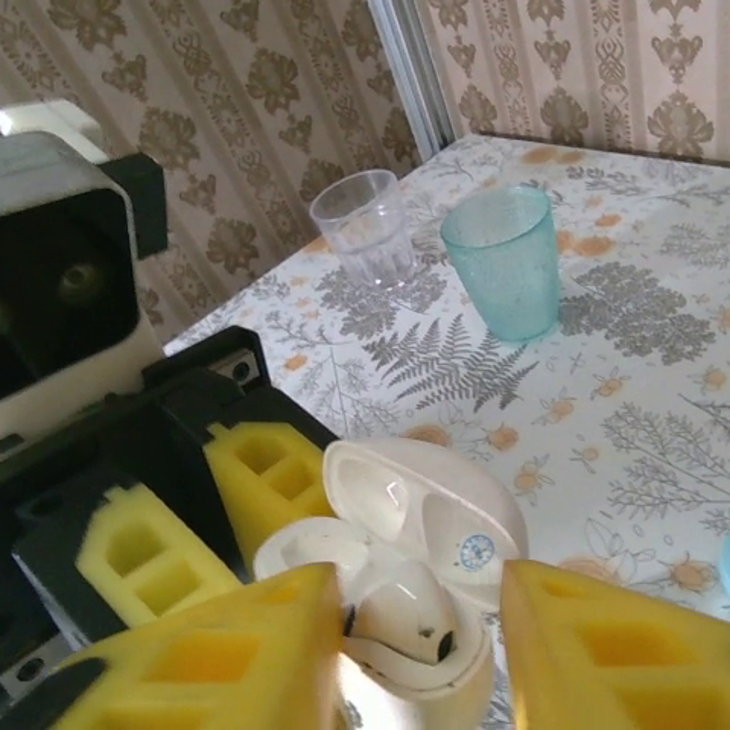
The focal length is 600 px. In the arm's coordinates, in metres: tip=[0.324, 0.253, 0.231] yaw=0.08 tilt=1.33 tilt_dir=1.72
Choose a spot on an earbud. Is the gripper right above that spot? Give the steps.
Earbud: pixel (405, 615)
Going straight down, the gripper lands at: (429, 601)
Gap right in the picture ≈ -0.004 m
Gap up in the picture ≈ -0.002 m
Picture right, in the arm's axes = (cos(yaw), sin(yaw)) = (cos(0.08), sin(0.08)) = (0.997, 0.080)
Picture up, in the arm's axes = (-sin(yaw), cos(yaw)) = (-0.080, 0.997)
Move = gap right × picture right + gap up × picture up = -0.004 × (0.997, 0.080) + (-0.002) × (-0.080, 0.997) = (-0.004, -0.002) m
New position = tip + move = (0.324, 0.253) + (-0.004, -0.002) = (0.320, 0.251) m
Length of the move = √((-0.004)² + (-0.002)²) = 0.004 m
Lined up (within 0.02 m)? 0.004 < 0.02, so yes
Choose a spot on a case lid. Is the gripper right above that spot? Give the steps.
Case lid: pixel (429, 502)
Going straight down, the gripper lands at: (429, 601)
Gap right in the picture ≈ 0.002 m
Gap up in the picture ≈ 0.015 m
Picture right, in the arm's axes = (cos(yaw), sin(yaw)) = (cos(0.08), sin(0.08)) = (0.997, 0.080)
Picture up, in the arm's axes = (-sin(yaw), cos(yaw)) = (-0.080, 0.997)
Move = gap right × picture right + gap up × picture up = 0.002 × (0.997, 0.080) + 0.015 × (-0.080, 0.997) = (0.001, 0.015) m
New position = tip + move = (0.324, 0.253) + (0.001, 0.015) = (0.325, 0.268) m
Length of the move = √(0.001² + 0.015²) = 0.015 m
Lined up (within 0.02 m)? 0.015 < 0.02, so yes
